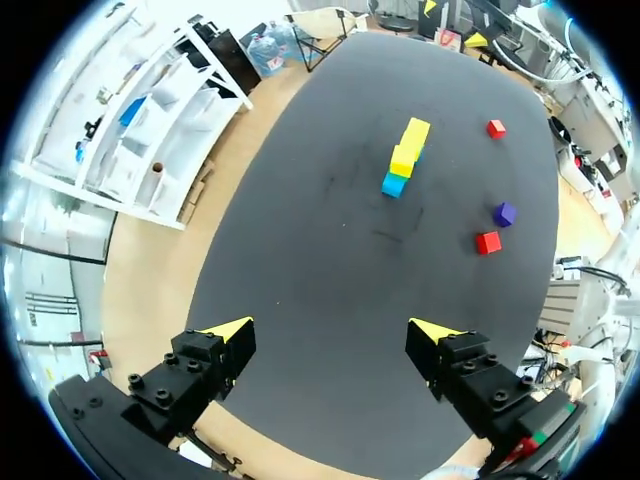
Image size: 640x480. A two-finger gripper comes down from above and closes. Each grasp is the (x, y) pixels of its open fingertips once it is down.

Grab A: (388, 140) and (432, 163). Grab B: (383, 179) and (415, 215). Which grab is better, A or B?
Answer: A

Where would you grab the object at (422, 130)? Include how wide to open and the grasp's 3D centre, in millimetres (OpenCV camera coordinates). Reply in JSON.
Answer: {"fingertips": [[393, 146], [425, 160]], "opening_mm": 53, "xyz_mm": [120, -138, 280]}

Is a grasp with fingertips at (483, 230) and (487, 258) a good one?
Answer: Yes

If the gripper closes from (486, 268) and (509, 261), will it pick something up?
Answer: No

